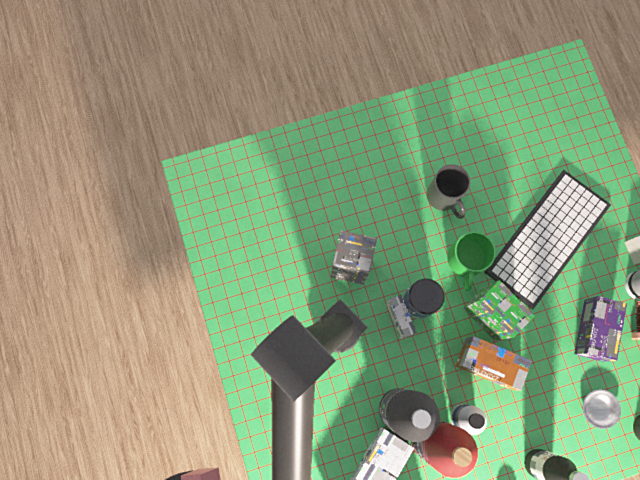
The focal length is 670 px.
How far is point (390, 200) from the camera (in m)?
1.50
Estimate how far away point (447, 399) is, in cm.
141.7
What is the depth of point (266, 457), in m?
1.39
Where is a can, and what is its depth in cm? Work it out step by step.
Pixel: (424, 298)
Edges: (406, 306), (442, 288)
Size in the image = √((442 − 406)² + (306 − 288)²) = 40 px
True size ≈ 8.1 cm
Distance = focal length × true size ÷ size in the image = 670 × 8.1 ÷ 40 = 135.7 cm
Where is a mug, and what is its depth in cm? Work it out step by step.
Pixel: (450, 186)
Edges: (444, 210), (452, 164)
Size in the image = √((452 − 444)² + (210 − 164)²) = 47 px
True size ≈ 10.2 cm
Distance = focal length × true size ÷ size in the image = 670 × 10.2 ÷ 47 = 145.4 cm
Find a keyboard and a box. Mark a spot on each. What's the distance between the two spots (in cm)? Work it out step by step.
Keyboard: pixel (548, 239), depth ≈ 147.2 cm
Box: pixel (493, 363), depth ≈ 135.8 cm
Offset across the image ≈ 29.5 cm
Depth offset = 147.2 − 135.8 = 11.4 cm
Distance = √(offset across the image² + depth offset²) = √(29.5² + 11.4²) = 31.6 cm
